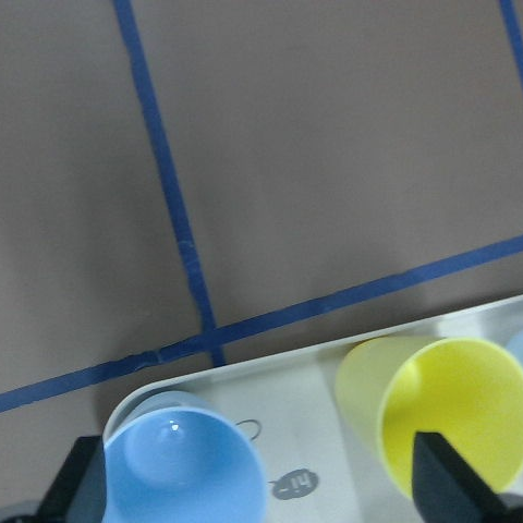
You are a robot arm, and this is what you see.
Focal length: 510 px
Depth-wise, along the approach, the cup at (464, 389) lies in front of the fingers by 97 millimetres.
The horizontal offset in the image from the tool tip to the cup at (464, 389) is 113 millimetres right.
